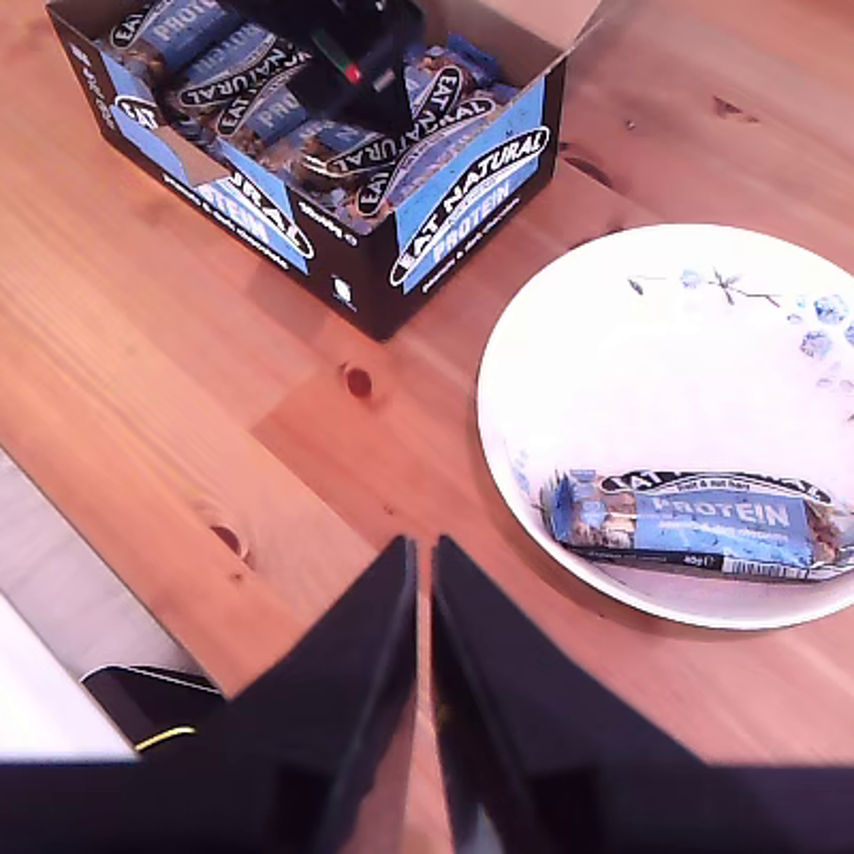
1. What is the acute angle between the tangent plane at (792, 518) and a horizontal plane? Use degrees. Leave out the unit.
13
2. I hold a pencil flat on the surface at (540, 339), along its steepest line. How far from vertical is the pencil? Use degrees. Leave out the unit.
54
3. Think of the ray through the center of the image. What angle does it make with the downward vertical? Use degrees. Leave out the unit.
28
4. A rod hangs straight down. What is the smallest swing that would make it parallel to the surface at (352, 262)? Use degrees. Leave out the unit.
1
